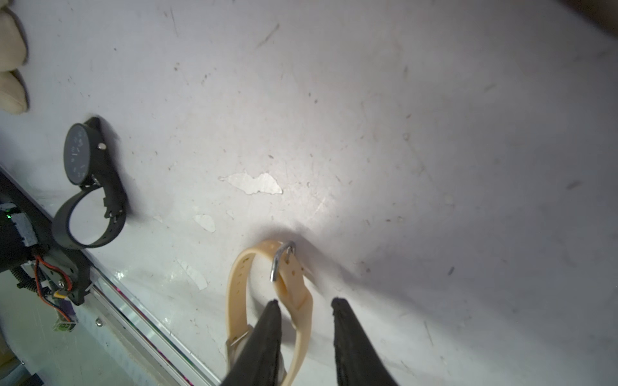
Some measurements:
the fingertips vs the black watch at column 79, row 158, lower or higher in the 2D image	Lower.
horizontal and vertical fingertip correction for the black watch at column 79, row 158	Left by 15.6 centimeters and up by 3.9 centimeters.
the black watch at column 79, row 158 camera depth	14.8 centimeters.
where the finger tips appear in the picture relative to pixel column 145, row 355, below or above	Above.
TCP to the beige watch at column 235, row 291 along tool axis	2.6 centimeters.
